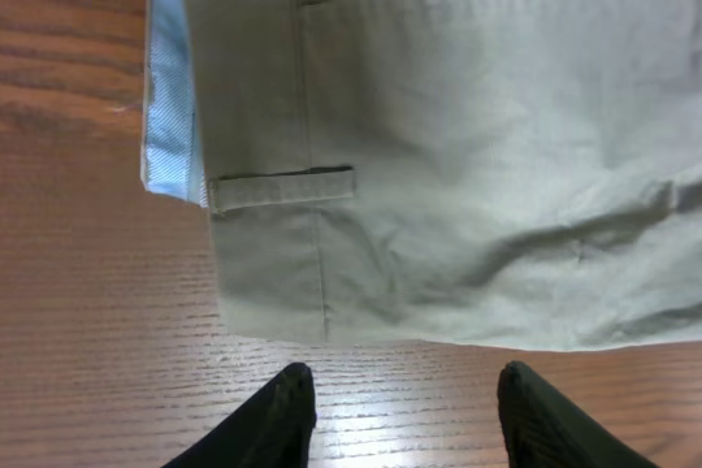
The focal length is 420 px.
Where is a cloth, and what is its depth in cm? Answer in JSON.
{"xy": [172, 157], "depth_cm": 17.3}
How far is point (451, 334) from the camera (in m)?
0.217
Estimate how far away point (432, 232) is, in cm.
20.7
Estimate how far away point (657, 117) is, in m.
0.227
